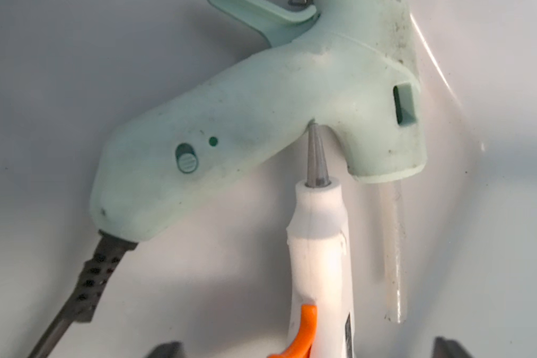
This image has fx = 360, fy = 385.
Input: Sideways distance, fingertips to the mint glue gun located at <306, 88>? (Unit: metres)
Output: Left: 0.002 meters
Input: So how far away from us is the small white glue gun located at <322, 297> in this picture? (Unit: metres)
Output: Approximately 0.131 meters
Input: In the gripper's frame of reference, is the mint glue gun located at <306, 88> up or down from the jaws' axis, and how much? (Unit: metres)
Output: Up: 0.046 meters
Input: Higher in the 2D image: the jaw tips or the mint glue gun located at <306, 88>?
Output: The mint glue gun located at <306, 88>
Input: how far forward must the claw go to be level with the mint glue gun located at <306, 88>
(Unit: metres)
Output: Approximately 0.063 meters
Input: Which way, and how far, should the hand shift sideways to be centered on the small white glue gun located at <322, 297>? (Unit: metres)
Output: Right: 0.004 meters
